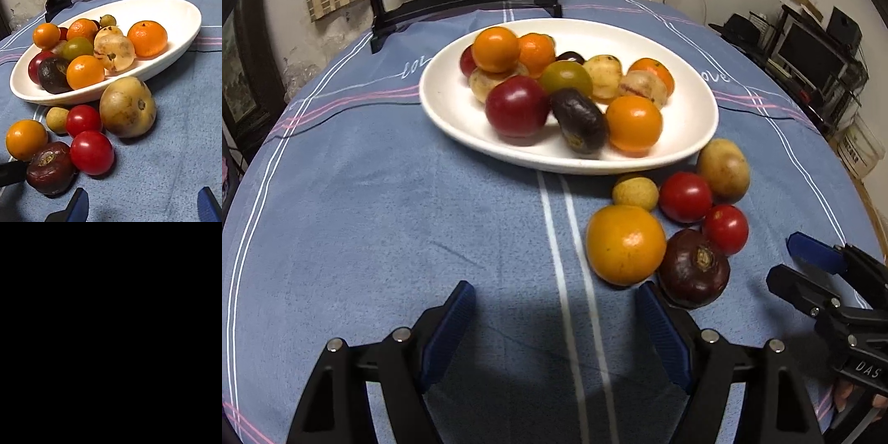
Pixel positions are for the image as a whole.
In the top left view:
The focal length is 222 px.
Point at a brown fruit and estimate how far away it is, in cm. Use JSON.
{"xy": [127, 107], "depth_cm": 14.7}
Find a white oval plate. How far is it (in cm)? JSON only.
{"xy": [183, 20], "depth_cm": 25.3}
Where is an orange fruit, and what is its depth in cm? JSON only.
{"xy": [26, 139], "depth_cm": 16.2}
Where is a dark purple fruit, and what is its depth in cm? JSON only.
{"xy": [50, 167], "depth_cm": 14.4}
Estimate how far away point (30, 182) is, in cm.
14.4
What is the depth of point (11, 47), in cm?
43.0
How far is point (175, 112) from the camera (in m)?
0.177
